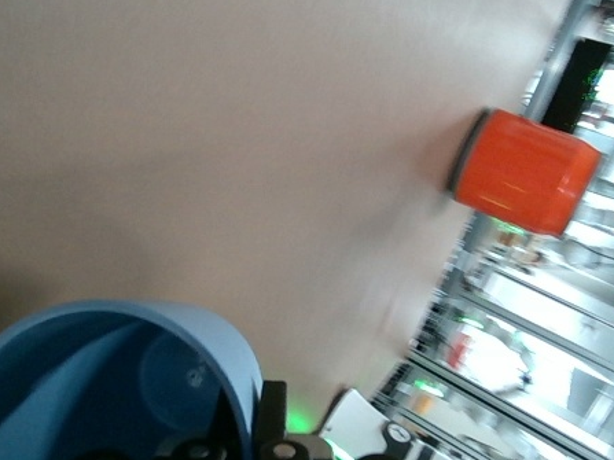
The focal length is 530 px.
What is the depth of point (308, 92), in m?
0.370
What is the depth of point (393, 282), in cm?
92.8
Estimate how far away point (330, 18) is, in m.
0.351
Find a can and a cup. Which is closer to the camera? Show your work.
Can: pixel (525, 172), depth ≈ 86.3 cm
Cup: pixel (51, 403), depth ≈ 17.4 cm
Compare the depths: 17.4 < 86.3
Closer to the camera: cup
